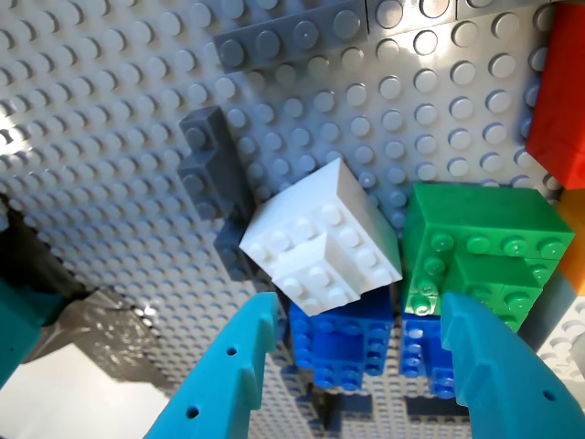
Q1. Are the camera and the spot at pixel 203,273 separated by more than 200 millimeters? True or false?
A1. false

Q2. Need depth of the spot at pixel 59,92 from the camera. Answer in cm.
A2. 8.3

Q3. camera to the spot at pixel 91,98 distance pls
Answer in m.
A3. 0.085

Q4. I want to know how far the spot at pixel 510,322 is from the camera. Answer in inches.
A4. 2.7

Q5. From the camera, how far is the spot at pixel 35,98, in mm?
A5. 85

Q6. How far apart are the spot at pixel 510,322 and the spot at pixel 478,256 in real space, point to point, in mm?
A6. 15

